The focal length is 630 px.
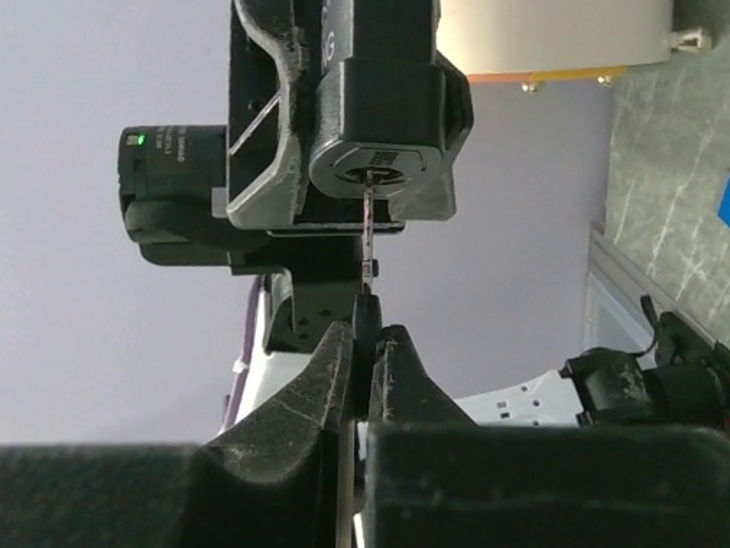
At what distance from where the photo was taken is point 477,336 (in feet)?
2.902

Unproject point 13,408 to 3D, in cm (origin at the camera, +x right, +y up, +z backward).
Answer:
(-46.5, -17.8, -86.1)

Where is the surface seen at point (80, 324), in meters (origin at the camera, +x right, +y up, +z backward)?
(-0.359, -0.063, -0.815)

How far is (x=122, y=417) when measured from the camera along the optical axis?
34.77 inches

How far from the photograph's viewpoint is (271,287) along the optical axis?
0.382m

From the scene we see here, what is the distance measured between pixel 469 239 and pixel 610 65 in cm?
34.9

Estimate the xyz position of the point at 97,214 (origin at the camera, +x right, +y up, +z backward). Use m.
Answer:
(-0.314, 0.070, -0.753)

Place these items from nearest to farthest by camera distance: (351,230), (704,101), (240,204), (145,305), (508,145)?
(240,204)
(351,230)
(704,101)
(508,145)
(145,305)

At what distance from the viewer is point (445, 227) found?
796mm

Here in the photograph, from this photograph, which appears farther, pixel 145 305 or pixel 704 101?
pixel 145 305

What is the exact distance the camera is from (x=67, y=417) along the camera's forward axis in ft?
2.870

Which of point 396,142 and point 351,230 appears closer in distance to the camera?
point 396,142

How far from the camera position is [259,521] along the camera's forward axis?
1.89 inches

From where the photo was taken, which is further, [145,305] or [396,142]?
[145,305]

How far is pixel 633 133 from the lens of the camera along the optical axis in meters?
0.673

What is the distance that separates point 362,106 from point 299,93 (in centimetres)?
2.3

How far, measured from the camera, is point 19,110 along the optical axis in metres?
0.695

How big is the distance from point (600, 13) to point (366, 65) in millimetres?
431

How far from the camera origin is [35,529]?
32 millimetres

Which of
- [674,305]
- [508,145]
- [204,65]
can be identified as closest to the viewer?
[674,305]

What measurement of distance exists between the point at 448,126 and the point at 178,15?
0.617 meters

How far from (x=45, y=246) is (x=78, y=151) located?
5.09 inches

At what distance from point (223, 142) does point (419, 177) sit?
17.1cm
